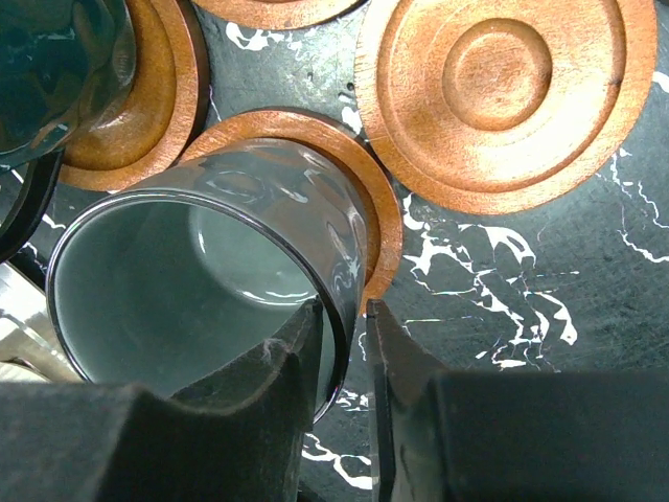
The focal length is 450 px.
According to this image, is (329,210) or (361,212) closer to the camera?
(329,210)

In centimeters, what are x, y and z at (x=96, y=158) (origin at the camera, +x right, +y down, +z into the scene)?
(-10.6, -4.1, 21.0)

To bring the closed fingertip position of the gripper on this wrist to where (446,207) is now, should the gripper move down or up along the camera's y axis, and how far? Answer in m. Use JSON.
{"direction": "up", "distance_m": 0.039}

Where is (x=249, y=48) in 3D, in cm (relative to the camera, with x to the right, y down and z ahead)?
(-3.5, -8.3, 18.8)

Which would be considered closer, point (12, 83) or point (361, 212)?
point (12, 83)

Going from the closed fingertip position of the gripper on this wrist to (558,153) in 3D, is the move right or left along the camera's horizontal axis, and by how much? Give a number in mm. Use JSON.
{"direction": "right", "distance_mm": 86}

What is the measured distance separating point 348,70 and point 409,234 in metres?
0.077

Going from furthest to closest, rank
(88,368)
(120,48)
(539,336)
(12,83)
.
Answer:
(539,336) → (120,48) → (88,368) → (12,83)

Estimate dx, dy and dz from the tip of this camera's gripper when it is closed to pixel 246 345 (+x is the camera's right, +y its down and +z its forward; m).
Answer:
(-0.040, 0.021, 0.047)

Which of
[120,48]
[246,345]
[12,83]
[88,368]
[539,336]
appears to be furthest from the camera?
[539,336]

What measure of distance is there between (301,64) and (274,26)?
0.018 metres

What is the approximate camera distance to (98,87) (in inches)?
6.41

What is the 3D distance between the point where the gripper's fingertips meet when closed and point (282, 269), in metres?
0.069

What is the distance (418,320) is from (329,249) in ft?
0.376

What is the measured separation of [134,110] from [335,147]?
0.286 feet

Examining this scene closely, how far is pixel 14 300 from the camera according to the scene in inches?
10.58

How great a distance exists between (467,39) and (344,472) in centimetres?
25.5

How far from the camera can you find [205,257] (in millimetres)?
210

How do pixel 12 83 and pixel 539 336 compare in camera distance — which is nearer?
pixel 12 83

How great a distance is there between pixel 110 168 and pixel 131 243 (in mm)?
67

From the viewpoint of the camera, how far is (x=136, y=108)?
7.76 inches

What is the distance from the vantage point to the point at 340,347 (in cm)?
12.6

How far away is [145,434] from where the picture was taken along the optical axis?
4.5 centimetres

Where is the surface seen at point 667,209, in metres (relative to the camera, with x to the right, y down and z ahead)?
(0.144, -0.018, 0.185)

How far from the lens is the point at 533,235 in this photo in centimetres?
20.0

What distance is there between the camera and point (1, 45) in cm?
11.9

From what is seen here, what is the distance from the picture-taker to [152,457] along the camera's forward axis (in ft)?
0.155
